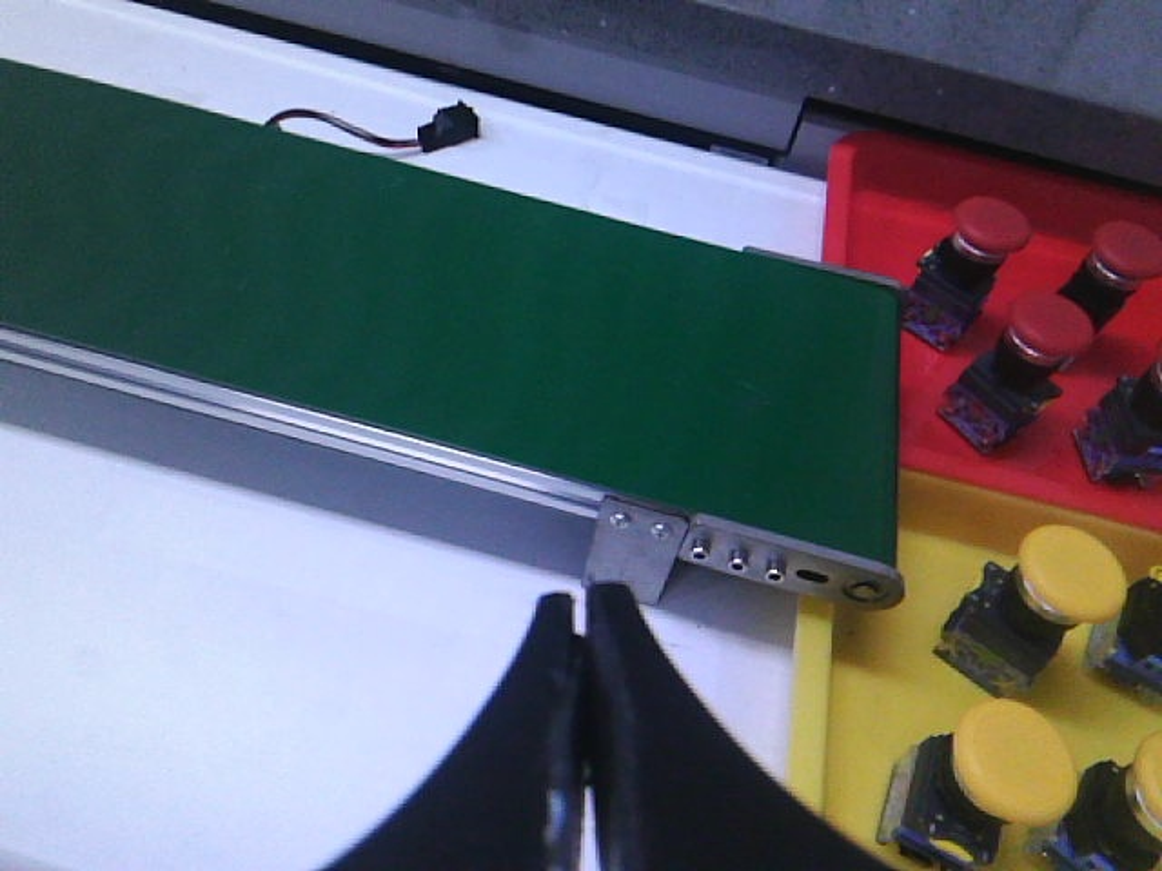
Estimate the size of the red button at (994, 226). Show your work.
True size ≈ 3.6 cm
Edges: (956, 210), (1026, 240)
Size in pixels = sqrt((1026 - 956)^2 + (240 - 210)^2) = 76 px
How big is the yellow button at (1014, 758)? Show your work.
True size ≈ 3.6 cm
Edges: (1014, 701), (1014, 821)
Size in pixels = 821 - 701 = 120 px
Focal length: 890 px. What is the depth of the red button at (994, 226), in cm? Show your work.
Distance = focal length * true size / size in pixels = 890 * 3.6 / 76 = 42.2 cm
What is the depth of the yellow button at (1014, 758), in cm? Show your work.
Distance = focal length * true size / size in pixels = 890 * 3.6 / 120 = 26.7 cm
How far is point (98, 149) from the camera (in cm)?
41.3
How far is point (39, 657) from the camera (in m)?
0.340
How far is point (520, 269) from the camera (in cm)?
39.9
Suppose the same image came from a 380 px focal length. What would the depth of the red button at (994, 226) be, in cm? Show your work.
Distance = focal length * true size / size in pixels = 380 * 3.6 / 76 = 18.0 cm
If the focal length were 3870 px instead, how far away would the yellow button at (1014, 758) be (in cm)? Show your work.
Distance = focal length * true size / size in pixels = 3870 * 3.6 / 120 = 116.1 cm
